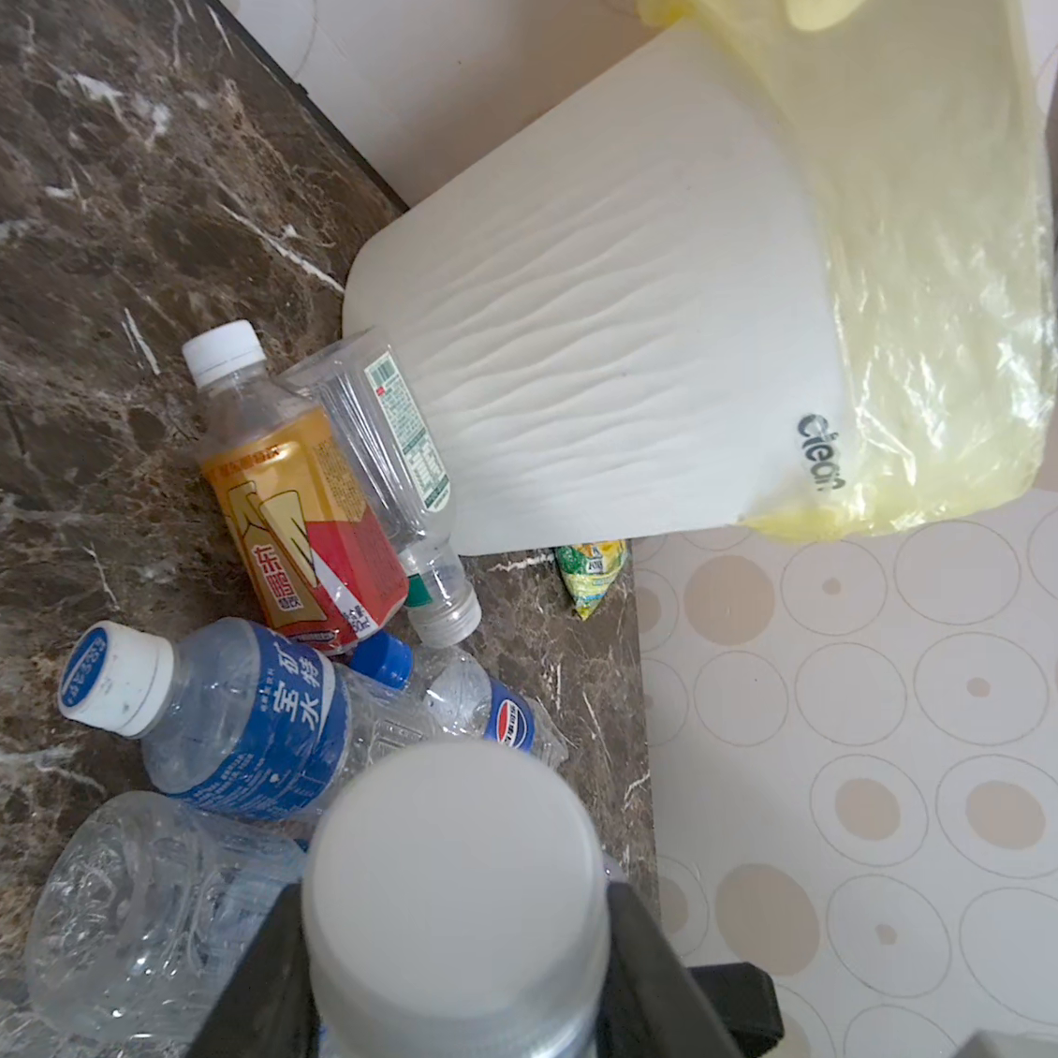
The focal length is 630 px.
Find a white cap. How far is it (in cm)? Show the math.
Position in the image: (115, 681)
Edge pixels: (66, 662), (167, 694)
Apparent span = sqrt((167 - 66)**2 + (694 - 662)**2) = 106 px
Actual span ~ 3.3 cm
Depth = focal length * actual span / apparent span = 630 * 3.3 / 106 = 19.6 cm
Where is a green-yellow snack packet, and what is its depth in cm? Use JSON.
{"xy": [589, 564], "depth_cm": 57.6}
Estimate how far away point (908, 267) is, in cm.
21.8
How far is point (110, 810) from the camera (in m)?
0.209
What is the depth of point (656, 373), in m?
0.276
